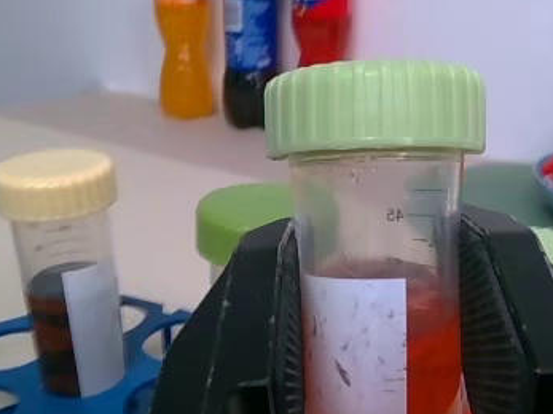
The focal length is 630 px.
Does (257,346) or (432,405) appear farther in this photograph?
(432,405)

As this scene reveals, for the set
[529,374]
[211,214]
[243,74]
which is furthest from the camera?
[243,74]

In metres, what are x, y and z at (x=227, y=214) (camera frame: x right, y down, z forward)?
(-0.012, 0.002, 0.162)

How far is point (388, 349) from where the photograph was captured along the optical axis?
0.086 meters

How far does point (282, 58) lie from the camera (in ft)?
2.513

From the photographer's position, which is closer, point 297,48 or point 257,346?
point 257,346

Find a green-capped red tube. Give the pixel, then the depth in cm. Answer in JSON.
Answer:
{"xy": [375, 320], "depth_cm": 8.5}

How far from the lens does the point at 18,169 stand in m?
0.190

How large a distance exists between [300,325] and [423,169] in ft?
0.092

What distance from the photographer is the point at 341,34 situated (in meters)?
0.697

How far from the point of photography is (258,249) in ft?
0.292

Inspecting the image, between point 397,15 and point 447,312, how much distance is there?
643mm

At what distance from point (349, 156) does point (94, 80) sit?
96.2 cm

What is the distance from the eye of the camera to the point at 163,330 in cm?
26.5

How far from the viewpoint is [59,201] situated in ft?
0.606

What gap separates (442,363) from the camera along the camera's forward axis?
8.9 cm

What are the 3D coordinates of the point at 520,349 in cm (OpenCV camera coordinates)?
(2.6, 1.5, 6.6)

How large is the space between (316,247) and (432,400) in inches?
1.09
